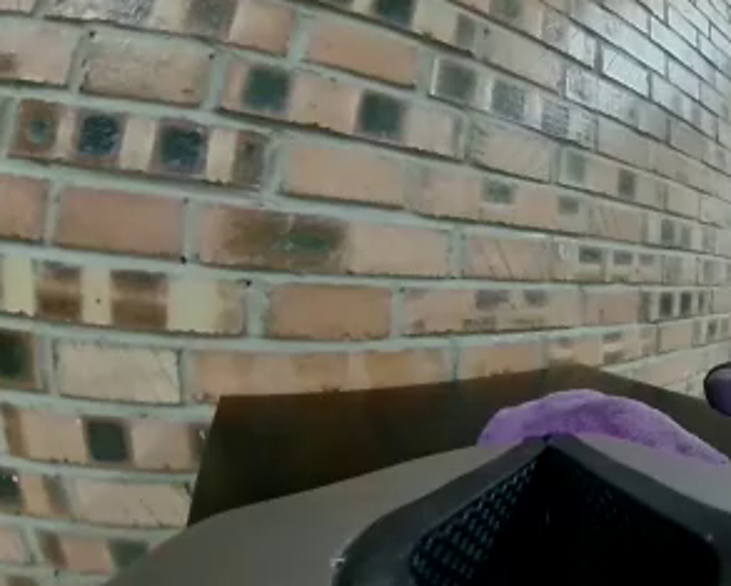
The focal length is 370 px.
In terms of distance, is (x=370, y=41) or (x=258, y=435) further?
(x=370, y=41)

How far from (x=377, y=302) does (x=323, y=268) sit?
0.061 meters

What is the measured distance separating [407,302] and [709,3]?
36.84 inches

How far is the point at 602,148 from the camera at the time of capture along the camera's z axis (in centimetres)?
41.1

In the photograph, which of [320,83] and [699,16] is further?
[699,16]

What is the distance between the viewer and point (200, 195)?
330 millimetres

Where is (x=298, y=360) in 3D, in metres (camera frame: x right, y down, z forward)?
(-0.061, 0.060, 0.366)

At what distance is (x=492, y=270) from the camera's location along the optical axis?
39.6 cm

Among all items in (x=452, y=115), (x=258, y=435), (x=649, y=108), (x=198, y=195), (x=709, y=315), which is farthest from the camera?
(x=709, y=315)

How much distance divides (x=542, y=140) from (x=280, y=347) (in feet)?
1.180

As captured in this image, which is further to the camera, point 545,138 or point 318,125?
point 545,138

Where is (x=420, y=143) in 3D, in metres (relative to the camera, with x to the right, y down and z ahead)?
(0.047, -0.148, 0.361)

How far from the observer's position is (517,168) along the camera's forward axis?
1.270 feet

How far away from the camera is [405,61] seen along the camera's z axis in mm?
344

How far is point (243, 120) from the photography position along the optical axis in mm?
327

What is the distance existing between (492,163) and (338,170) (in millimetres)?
166

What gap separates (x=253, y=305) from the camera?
351 millimetres

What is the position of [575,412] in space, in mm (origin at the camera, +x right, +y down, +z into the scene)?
(87, 57, 147)

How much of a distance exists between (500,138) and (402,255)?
172mm

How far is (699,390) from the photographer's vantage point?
1.752 feet

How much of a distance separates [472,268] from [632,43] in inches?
18.07

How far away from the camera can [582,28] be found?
378 mm

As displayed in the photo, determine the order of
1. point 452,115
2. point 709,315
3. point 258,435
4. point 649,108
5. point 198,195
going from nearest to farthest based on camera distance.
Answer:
point 258,435 → point 198,195 → point 452,115 → point 649,108 → point 709,315
